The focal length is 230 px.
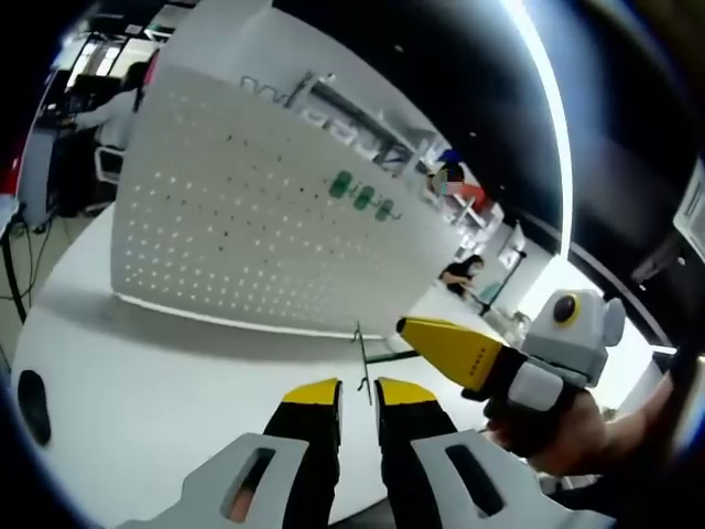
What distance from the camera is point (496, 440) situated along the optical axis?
0.108 metres

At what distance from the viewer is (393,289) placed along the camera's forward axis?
561 mm

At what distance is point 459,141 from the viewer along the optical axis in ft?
10.062

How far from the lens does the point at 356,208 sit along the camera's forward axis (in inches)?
15.04

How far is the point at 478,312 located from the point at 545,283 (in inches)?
145.26

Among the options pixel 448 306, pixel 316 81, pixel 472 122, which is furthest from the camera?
pixel 472 122

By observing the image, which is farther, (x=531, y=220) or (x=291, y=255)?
(x=531, y=220)

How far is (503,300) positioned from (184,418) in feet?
18.870

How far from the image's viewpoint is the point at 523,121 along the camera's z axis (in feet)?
5.780

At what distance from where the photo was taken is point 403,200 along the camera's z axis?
41.7 cm

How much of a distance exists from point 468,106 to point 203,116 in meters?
3.109

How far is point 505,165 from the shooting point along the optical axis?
2.914 m

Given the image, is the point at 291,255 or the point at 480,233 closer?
the point at 291,255

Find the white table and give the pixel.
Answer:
(143, 375)

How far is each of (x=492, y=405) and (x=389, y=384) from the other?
63 millimetres

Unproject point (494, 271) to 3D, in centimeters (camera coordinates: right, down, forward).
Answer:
(313.1, 4.5, 466.5)

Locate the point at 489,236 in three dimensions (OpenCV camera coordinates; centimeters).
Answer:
(307.9, -76.5, 474.3)

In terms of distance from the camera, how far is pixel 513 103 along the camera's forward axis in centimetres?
159.3
